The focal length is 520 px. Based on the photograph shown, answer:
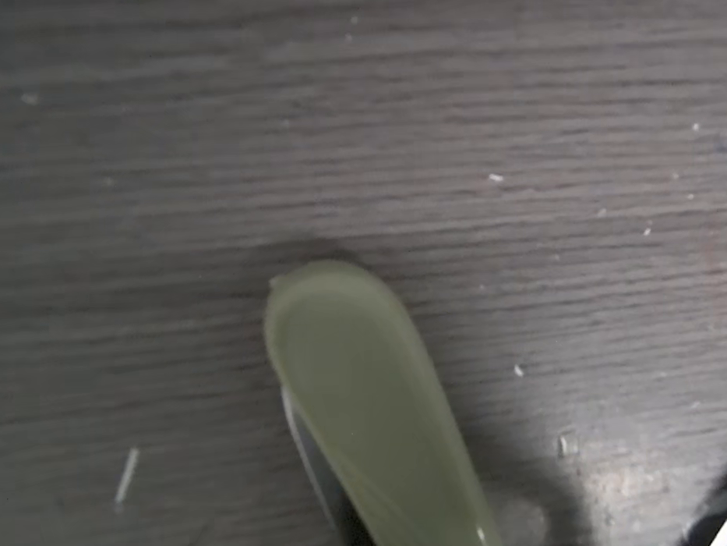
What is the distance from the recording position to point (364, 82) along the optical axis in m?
0.091

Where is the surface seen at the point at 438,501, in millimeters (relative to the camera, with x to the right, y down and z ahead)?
(12, 34, 79)

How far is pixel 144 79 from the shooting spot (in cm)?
9.2

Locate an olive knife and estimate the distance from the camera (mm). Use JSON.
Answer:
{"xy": [394, 485], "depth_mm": 80}

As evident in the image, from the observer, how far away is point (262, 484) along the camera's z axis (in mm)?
94

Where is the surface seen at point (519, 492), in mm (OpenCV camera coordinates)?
(30, 39, 93)

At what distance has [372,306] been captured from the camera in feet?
0.266

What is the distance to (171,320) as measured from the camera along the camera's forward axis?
3.65 inches

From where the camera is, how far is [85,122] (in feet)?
0.302

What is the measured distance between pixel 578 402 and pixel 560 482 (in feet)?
0.049

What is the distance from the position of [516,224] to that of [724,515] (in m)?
0.073

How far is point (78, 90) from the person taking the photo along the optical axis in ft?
0.301

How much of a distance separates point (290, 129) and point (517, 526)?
0.078 m

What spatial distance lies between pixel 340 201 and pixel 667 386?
7.0 centimetres

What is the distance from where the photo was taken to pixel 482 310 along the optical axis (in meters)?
0.092
